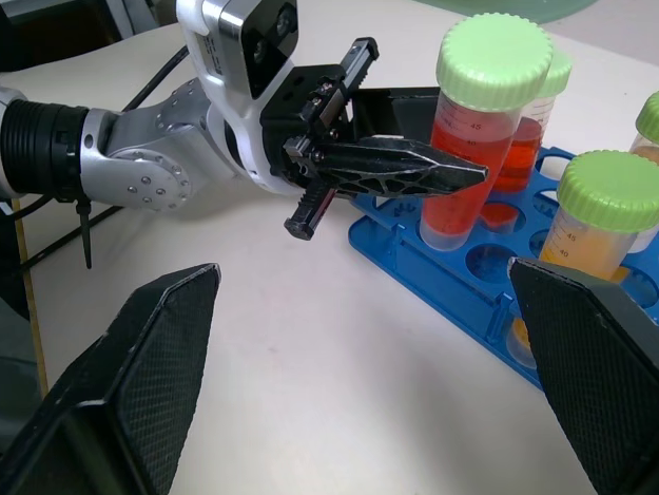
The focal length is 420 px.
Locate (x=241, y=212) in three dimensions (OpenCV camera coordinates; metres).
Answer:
(-0.070, -0.028, 0.332)

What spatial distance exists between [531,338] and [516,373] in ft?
0.52

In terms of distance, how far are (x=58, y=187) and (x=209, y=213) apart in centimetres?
11.0

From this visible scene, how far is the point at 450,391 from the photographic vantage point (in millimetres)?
227

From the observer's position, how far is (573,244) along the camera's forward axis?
16.0cm

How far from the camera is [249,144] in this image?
0.20 m

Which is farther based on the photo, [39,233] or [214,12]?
[39,233]

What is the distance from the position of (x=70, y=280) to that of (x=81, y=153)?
0.11 meters

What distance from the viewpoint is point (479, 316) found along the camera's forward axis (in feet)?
0.76

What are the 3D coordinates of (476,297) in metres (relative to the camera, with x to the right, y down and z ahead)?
(0.078, 0.026, 0.223)

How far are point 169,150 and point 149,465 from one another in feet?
0.69

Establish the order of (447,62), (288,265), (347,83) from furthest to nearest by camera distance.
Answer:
(288,265) → (347,83) → (447,62)

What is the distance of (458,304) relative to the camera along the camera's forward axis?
24.0cm

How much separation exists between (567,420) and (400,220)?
0.17 metres

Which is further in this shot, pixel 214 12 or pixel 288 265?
pixel 288 265

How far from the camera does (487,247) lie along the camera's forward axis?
0.23 metres

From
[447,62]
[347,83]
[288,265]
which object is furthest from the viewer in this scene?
[288,265]

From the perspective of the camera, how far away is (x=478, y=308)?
23.0cm

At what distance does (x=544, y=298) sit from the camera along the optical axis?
0.09 metres

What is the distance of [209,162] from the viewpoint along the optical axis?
0.25 meters

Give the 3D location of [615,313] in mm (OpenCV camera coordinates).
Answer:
(47, 11, 69)

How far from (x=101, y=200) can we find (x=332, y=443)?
202mm
